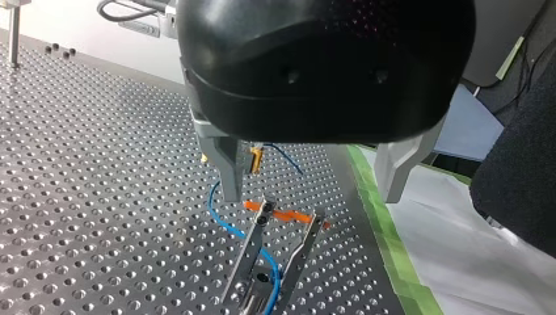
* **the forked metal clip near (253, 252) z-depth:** 7 inches
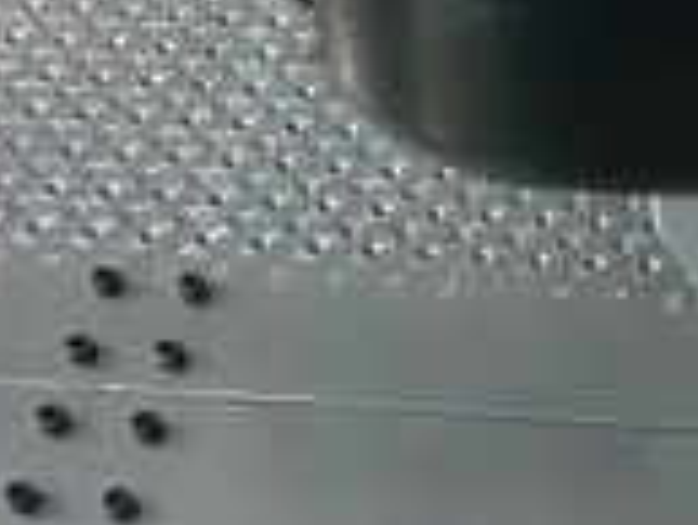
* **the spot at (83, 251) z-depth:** 24 inches
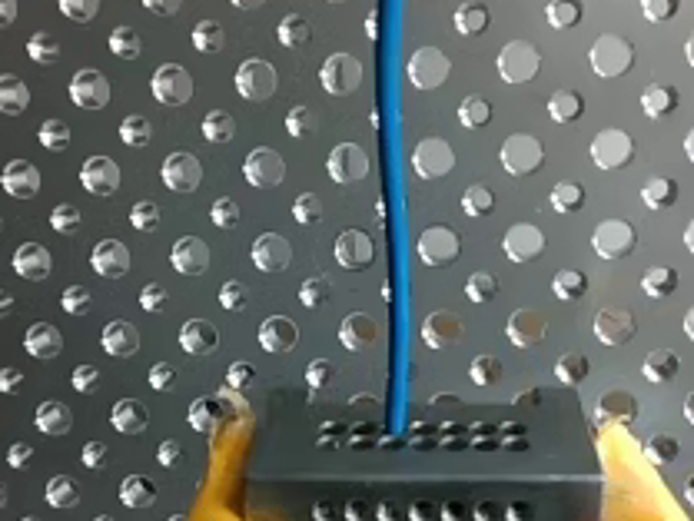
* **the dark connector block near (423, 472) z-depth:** 5 inches
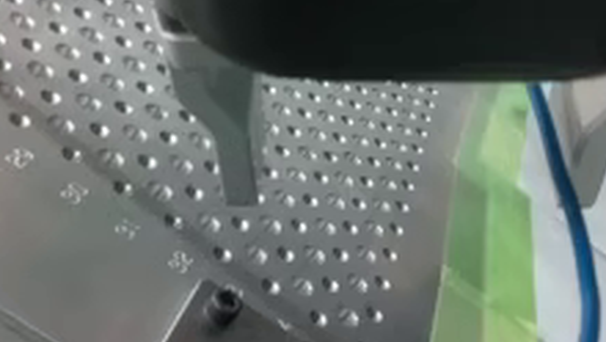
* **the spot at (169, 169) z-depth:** 12 inches
